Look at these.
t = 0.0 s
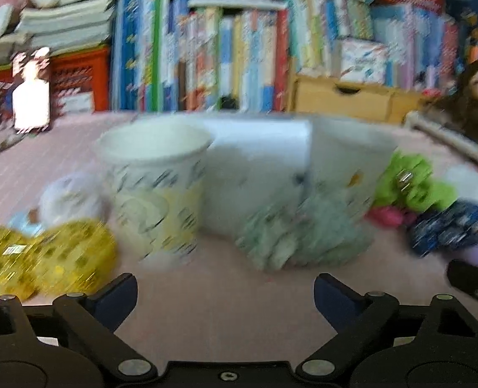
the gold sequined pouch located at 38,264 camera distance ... 15.0 centimeters
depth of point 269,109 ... 67.3 centimeters
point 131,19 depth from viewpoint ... 51.1 centimeters
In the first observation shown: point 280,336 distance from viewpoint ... 16.6 centimeters
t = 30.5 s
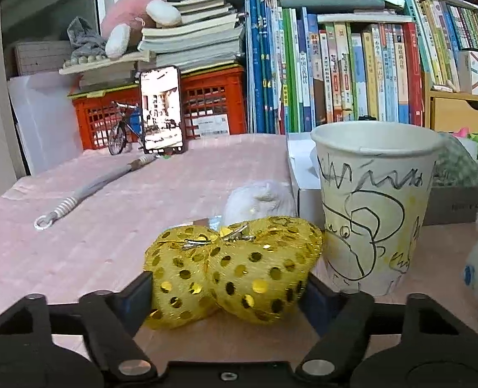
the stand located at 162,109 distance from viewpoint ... 53.5 centimeters
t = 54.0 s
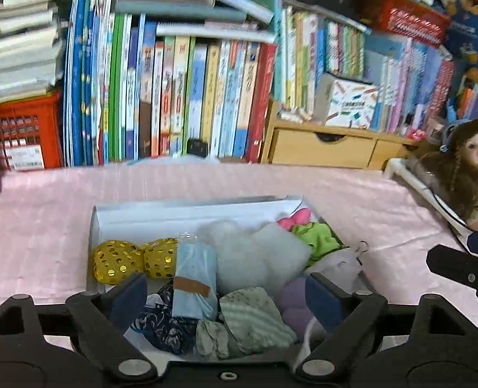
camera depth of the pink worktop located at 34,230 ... 34.4 centimeters
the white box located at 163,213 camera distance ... 39.8 centimeters
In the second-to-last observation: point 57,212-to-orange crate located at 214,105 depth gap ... 26.0 centimeters
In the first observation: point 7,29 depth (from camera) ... 42.3 centimeters
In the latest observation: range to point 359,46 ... 58.2 centimeters
